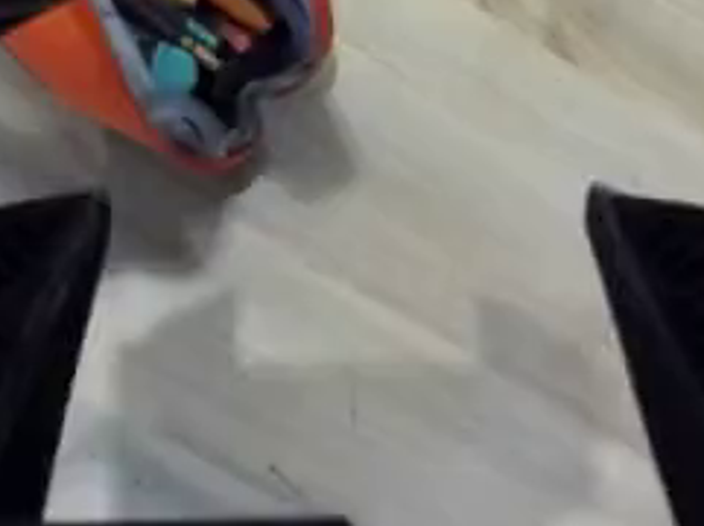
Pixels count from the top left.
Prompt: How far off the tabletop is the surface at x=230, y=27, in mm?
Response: Relative to the tabletop, the height of the surface at x=230, y=27 is 32 millimeters.

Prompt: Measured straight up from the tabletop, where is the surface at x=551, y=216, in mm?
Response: The surface at x=551, y=216 is 0 millimeters above the tabletop.

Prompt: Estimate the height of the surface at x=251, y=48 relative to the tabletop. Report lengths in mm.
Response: The surface at x=251, y=48 is 33 millimeters above the tabletop.

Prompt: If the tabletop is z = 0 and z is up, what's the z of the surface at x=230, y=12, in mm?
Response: Relative to the tabletop, the height of the surface at x=230, y=12 is 34 millimeters.

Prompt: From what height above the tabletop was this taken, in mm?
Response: The lens's height over the tabletop is 449 millimeters.

